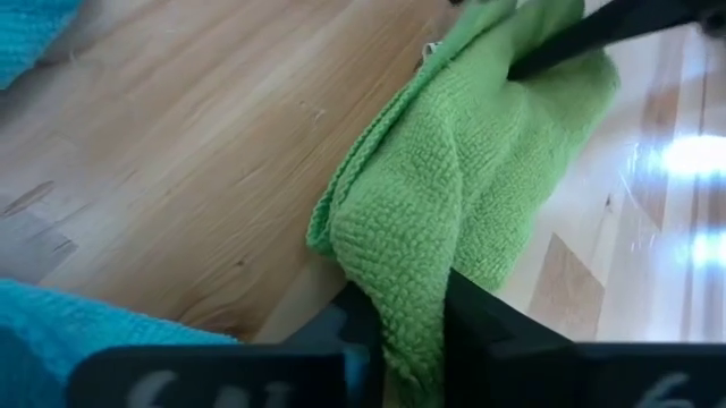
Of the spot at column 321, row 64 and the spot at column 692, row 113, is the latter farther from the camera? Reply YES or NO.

YES.

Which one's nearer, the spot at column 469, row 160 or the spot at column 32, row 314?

The spot at column 32, row 314 is nearer the lens.

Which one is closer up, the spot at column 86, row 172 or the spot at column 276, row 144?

That's the spot at column 86, row 172.

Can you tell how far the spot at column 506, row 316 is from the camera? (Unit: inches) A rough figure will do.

Looks like 3 inches.

